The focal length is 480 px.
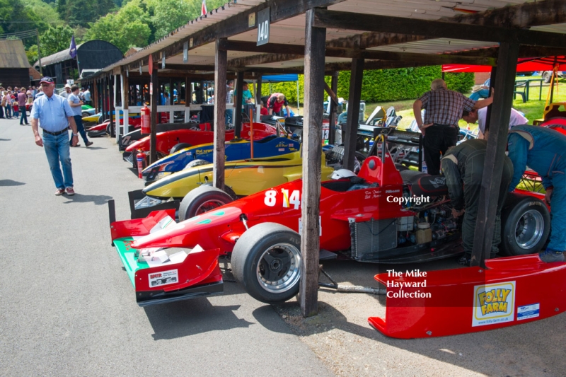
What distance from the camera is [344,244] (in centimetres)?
552

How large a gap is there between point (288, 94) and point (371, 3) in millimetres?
27899

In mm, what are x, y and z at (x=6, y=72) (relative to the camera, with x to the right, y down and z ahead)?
(-29102, -12222, 50531)

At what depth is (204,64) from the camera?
12.8m

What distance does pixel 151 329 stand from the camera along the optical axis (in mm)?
4094

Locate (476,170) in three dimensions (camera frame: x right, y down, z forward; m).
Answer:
(2.10, -0.20, 5.20)

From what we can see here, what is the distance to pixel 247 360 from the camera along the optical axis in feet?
11.8

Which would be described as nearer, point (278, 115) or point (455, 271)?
point (455, 271)

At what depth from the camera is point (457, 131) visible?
786 cm

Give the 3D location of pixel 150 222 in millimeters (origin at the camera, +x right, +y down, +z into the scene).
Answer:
(-1521, 389, 5500)

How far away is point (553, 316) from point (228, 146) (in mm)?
6372

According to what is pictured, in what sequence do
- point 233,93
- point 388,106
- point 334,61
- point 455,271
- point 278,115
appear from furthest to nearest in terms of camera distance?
point 388,106 → point 278,115 → point 233,93 → point 334,61 → point 455,271

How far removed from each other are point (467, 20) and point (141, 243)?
4.09 meters

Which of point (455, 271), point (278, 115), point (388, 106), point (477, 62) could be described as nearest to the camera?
point (455, 271)

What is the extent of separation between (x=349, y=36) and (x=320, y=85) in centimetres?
316

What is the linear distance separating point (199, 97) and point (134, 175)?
36.5ft

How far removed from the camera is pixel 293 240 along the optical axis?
4457 millimetres

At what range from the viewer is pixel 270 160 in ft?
26.2

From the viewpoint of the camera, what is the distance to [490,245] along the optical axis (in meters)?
5.07

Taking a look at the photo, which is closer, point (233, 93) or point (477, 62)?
point (477, 62)

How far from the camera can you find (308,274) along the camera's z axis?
431 cm

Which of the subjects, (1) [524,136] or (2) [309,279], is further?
(1) [524,136]

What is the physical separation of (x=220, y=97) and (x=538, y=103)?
15433 mm
